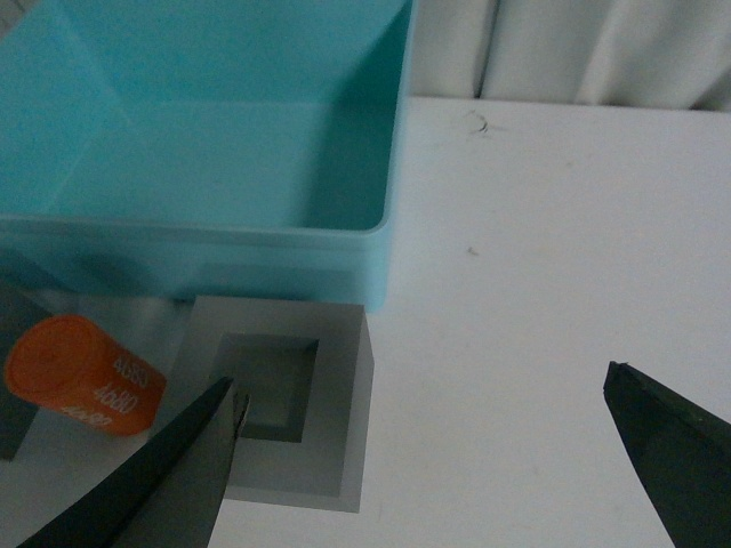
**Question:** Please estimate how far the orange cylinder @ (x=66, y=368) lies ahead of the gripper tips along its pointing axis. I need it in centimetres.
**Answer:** 9.4

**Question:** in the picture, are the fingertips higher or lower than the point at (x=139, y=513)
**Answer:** higher

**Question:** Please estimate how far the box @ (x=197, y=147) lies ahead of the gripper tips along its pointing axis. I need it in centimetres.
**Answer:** 35.0

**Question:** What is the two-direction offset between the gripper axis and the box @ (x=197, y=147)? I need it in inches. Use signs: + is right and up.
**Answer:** -6.6, -1.4

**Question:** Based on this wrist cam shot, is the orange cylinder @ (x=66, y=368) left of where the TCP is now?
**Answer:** yep

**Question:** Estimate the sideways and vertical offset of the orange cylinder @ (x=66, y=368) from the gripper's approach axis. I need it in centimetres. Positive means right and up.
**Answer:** -15.5, -7.9

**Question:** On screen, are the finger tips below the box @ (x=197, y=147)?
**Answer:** yep

